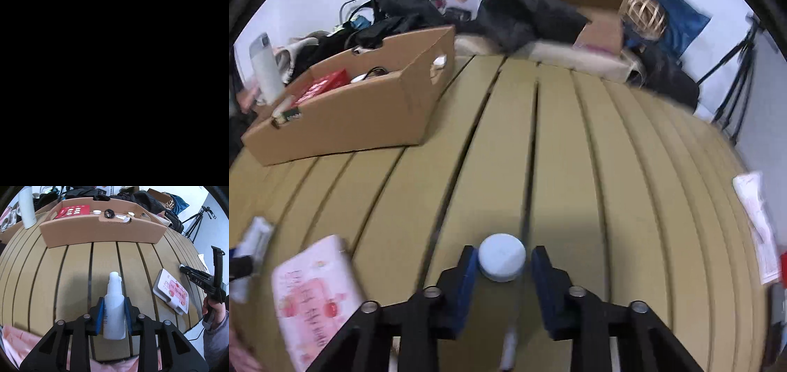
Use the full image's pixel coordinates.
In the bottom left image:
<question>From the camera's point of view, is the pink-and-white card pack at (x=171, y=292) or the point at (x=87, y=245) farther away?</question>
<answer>The point at (x=87, y=245)</answer>
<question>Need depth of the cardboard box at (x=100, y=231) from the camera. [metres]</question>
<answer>0.168 m</answer>
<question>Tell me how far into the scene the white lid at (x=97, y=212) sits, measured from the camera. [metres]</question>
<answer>0.256 m</answer>
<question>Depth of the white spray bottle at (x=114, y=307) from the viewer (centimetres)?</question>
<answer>10.5 cm</answer>
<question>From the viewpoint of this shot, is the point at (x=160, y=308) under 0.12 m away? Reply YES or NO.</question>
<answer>NO</answer>
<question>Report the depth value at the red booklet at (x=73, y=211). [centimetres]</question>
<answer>19.8 cm</answer>
